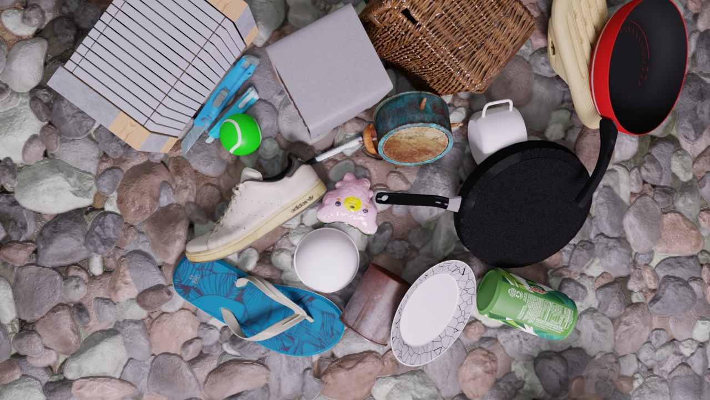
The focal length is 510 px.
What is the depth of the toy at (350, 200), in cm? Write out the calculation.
Edges: (350, 172), (350, 226)
Actual size across the line of sight ≈ 8.6 cm
Size in the image = 226 - 172 = 54 px
Distance from the camera = focal length · actual size / size in the image = 510 · 8.6 / 54 = 81.2 cm
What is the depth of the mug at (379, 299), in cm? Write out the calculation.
Edges: (395, 274), (360, 335)
Actual size across the line of sight ≈ 11.5 cm
Size in the image = √((395 - 360)² + (335 - 274)²) = 70 px
Distance from the camera = focal length · actual size / size in the image = 510 · 11.5 / 70 = 83.8 cm
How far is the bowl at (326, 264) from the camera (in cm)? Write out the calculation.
Edges: (293, 260), (359, 260)
Actual size across the line of sight ≈ 10.9 cm
Size in the image = 359 - 293 = 66 px
Distance from the camera = focal length · actual size / size in the image = 510 · 10.9 / 66 = 84.2 cm
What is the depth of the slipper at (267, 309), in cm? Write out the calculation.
Edges: (172, 278), (340, 338)
Actual size across the line of sight ≈ 28.9 cm
Size in the image = √((340 - 172)² + (338 - 278)²) = 178 px
Distance from the camera = focal length · actual size / size in the image = 510 · 28.9 / 178 = 82.8 cm
